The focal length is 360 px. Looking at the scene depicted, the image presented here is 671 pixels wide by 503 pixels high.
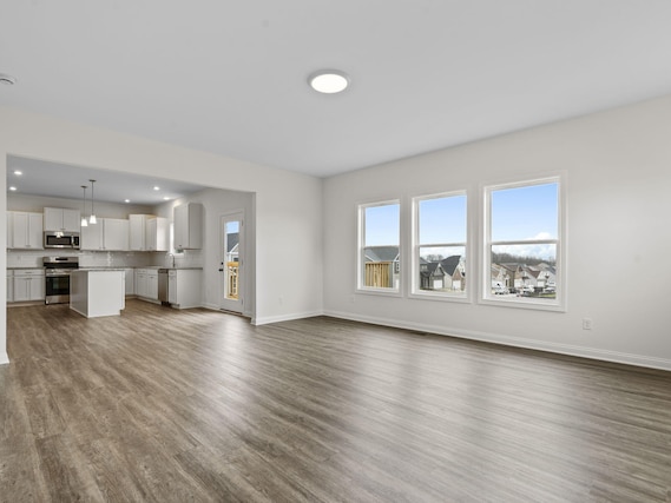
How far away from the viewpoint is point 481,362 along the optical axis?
12.8 feet

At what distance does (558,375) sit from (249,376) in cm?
297

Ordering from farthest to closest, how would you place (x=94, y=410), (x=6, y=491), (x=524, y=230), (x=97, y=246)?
1. (x=97, y=246)
2. (x=524, y=230)
3. (x=94, y=410)
4. (x=6, y=491)

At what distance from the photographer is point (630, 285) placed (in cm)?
386

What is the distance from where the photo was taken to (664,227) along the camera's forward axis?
3.69 metres

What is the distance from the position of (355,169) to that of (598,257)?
12.5ft

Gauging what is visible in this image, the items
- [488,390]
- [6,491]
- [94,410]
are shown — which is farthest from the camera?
[488,390]

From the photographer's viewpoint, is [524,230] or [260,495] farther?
[524,230]

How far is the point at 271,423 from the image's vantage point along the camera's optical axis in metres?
2.43

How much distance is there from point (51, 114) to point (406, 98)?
3870mm

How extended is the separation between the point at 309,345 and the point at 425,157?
10.9 ft

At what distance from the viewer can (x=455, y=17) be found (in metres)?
2.40

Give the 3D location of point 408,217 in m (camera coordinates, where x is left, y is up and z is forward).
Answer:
(-1.17, 0.55, 5.78)

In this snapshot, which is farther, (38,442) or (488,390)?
(488,390)

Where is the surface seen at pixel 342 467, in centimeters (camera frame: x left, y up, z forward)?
(-4, -117, 193)

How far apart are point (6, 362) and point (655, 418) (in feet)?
19.1

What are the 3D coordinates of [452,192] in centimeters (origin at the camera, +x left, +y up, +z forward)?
(-170, 86, 528)

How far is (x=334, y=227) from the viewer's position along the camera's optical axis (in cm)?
692

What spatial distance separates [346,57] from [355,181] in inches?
146

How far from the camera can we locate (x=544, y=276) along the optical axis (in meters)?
4.50

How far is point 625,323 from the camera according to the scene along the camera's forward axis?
3.89m

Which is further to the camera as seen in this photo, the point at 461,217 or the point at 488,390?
the point at 461,217

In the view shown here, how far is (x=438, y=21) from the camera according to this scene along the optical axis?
2.44m
